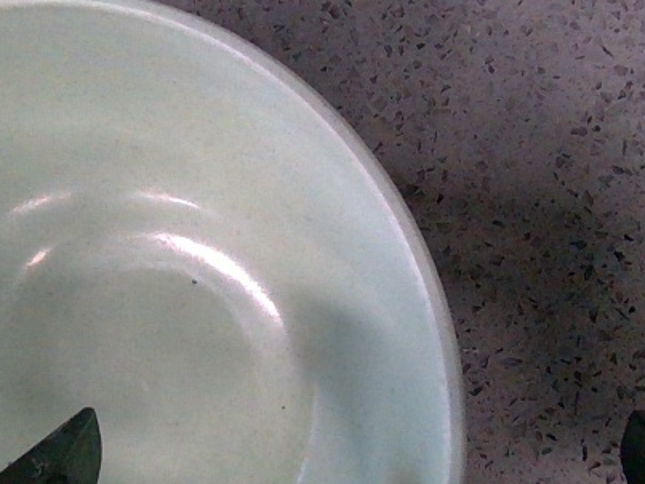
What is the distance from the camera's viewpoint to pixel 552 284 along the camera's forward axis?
0.138 metres

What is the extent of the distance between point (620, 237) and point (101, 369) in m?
0.119

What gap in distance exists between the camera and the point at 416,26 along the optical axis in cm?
14.8

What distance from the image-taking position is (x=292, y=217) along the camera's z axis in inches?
4.90

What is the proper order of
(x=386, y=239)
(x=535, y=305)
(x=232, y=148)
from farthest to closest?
(x=535, y=305), (x=232, y=148), (x=386, y=239)

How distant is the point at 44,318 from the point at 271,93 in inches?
3.58

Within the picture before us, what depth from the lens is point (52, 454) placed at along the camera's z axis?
83 millimetres

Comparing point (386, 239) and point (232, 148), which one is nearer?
point (386, 239)

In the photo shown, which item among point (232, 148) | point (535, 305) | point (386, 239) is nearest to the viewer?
point (386, 239)

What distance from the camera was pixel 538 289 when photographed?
5.45 inches

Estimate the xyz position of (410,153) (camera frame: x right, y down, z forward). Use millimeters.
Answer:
(20, -20, 145)

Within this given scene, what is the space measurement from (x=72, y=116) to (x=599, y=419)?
122mm

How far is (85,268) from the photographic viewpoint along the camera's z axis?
0.147m

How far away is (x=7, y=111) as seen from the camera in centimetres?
11.4

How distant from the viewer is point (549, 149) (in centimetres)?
14.2

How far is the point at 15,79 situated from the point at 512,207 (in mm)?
101

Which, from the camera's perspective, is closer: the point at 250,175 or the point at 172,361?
the point at 250,175

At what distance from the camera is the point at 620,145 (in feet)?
0.460

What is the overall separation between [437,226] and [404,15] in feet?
0.161

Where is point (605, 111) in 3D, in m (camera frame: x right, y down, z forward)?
(0.061, -0.028, 0.141)

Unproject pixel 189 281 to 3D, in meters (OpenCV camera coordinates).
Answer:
(-0.031, 0.009, 0.145)

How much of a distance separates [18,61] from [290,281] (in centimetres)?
6.7

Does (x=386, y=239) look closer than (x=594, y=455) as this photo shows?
Yes
